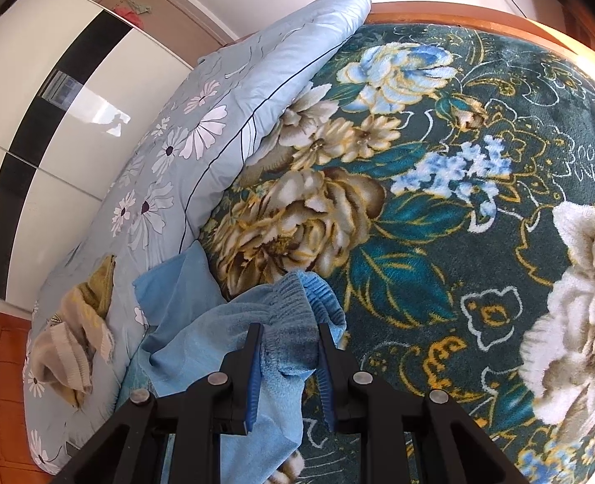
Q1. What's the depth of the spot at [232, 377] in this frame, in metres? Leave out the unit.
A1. 0.078

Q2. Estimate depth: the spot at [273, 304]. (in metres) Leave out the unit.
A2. 0.140

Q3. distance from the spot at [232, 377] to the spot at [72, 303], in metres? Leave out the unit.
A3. 0.766

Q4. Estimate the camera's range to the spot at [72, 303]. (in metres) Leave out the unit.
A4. 0.502

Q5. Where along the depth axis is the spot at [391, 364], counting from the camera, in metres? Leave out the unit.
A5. 0.175

